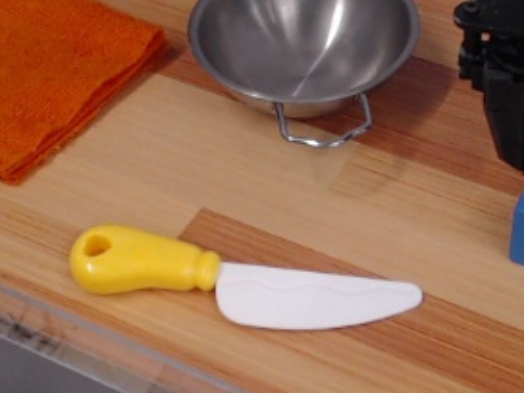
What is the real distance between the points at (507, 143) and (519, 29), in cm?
5.0
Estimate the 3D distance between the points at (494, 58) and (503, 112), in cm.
2.1
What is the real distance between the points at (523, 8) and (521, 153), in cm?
5.7
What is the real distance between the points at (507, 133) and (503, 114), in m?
0.010
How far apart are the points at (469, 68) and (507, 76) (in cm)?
1.8
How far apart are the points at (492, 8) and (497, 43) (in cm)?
1.2
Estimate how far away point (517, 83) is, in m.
0.401
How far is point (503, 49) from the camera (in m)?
0.403
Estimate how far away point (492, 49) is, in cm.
40.4
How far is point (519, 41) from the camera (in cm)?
40.6
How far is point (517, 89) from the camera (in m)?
0.403
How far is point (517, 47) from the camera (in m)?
0.403
